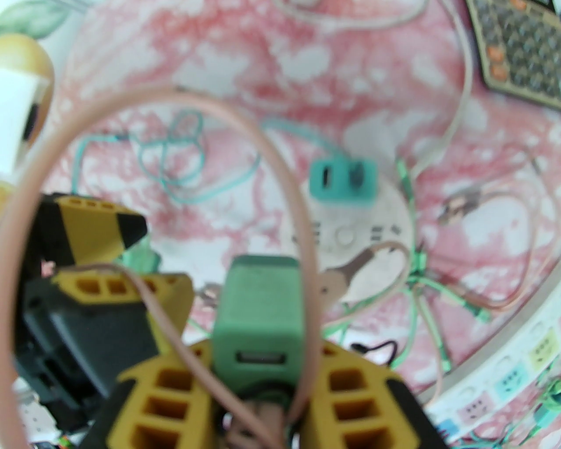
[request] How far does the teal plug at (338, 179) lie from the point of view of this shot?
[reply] roughly 0.163 m
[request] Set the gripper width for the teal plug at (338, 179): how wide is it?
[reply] roughly 0.026 m
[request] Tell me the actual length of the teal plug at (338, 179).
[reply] roughly 0.040 m
